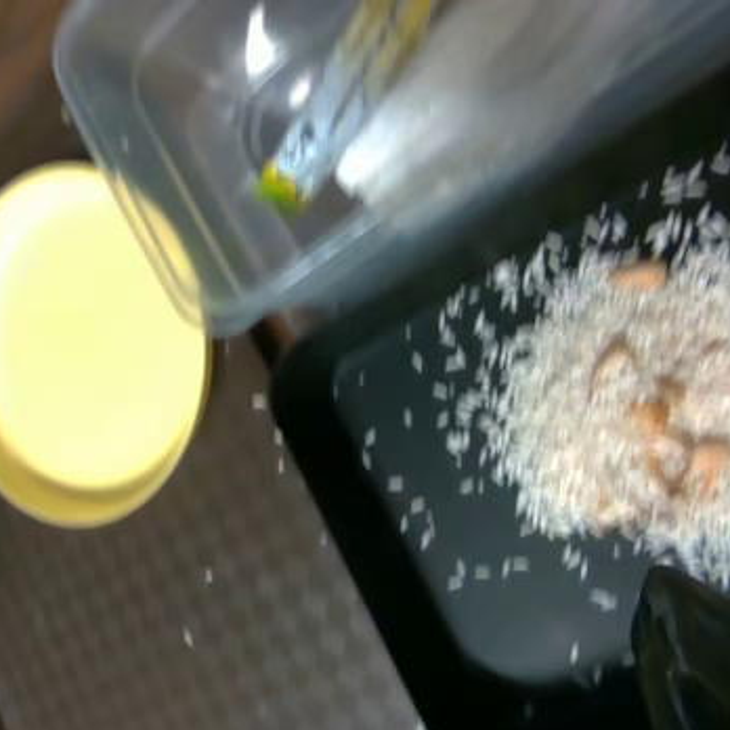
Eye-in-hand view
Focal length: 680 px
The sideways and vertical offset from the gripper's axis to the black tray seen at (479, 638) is 3 in to the right and 6 in down.
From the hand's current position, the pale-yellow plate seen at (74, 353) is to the left.
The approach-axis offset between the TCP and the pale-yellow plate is 11 in.
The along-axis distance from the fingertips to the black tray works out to 5 in.
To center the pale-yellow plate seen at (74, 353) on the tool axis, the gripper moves 5 in to the left and 3 in down.
